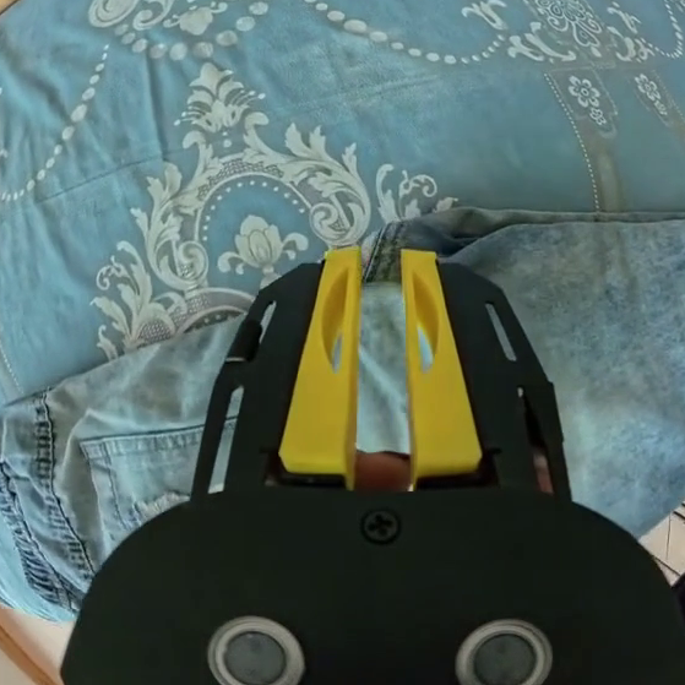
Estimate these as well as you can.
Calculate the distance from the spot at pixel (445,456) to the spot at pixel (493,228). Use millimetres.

207 millimetres

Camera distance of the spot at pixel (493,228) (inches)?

8.8 inches

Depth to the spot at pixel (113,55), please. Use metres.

0.220 metres

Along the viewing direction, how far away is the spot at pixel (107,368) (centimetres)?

22.5 centimetres

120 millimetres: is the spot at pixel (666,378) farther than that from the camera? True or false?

True

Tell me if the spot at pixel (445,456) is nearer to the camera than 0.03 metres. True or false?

False

